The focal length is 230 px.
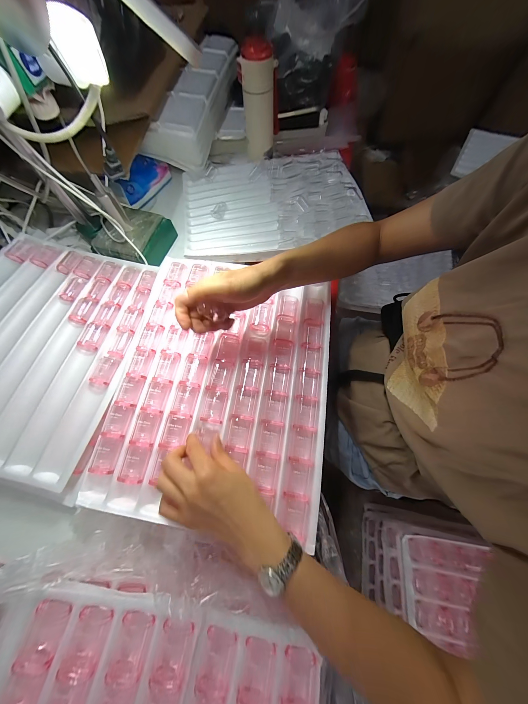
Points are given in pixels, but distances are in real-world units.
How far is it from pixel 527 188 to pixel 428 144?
4.715 ft

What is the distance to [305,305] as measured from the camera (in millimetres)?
378

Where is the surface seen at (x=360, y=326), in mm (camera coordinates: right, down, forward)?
(212, -57, 499)

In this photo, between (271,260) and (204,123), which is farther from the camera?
(204,123)

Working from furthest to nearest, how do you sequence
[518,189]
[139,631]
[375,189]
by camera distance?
[375,189], [139,631], [518,189]

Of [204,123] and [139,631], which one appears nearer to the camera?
[139,631]

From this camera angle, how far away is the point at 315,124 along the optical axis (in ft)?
1.941

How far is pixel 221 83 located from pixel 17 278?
0.655 meters

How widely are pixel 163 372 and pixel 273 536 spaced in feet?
0.795

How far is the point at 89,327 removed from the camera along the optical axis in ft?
1.289

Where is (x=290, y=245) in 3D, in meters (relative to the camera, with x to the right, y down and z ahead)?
(0.052, -0.209, 0.450)

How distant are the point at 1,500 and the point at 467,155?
1.523m

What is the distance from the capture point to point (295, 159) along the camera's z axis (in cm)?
55.5

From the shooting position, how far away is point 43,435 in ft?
1.167

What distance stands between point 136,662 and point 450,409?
390 mm

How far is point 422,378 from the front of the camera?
0.258m

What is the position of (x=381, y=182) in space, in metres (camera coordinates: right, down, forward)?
(0.585, -0.850, 1.142)

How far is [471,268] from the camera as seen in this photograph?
0.213 m

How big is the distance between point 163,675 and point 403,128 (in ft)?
5.742

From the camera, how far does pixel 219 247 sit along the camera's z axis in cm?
45.7

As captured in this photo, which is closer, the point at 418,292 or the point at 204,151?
the point at 418,292

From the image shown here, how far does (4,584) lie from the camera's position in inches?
8.40

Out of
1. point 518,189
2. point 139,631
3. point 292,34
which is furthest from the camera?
point 292,34
